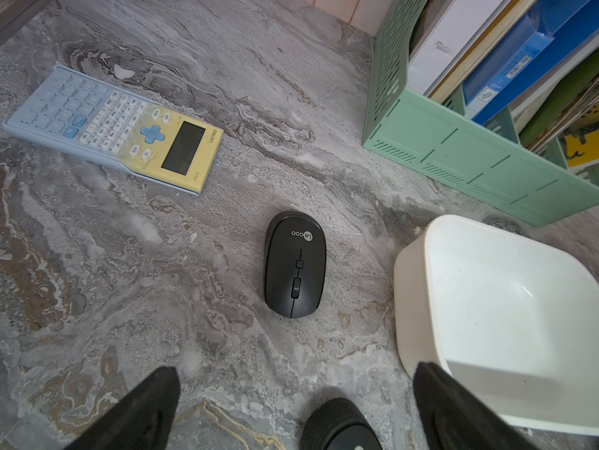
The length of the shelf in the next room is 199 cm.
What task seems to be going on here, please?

Possibly picking up or tidying desk items.

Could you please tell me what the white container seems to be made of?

Plastic, it seems.

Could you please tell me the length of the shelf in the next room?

199 cm.

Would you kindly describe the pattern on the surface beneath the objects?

Grey, marble-like swirls and veins.

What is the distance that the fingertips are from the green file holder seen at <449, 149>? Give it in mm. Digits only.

326

